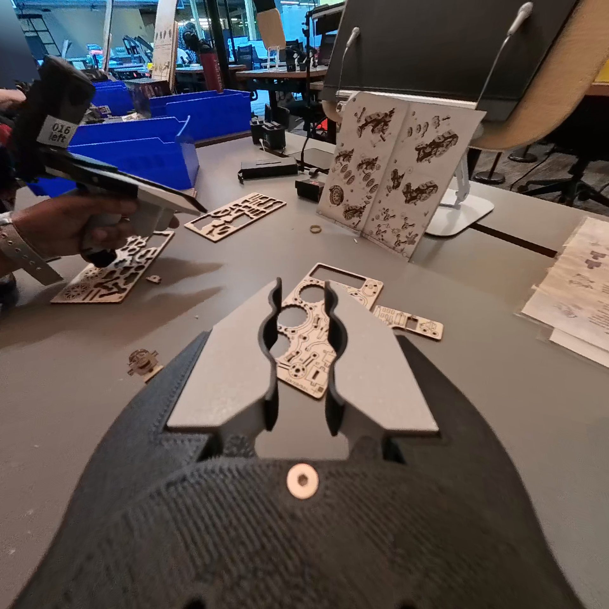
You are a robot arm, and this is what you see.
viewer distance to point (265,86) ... 103.6 in
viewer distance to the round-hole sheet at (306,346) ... 9.7 in
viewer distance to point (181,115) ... 30.5 in
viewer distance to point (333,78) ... 15.5 in
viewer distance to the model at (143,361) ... 7.5 in
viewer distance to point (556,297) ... 10.9 in
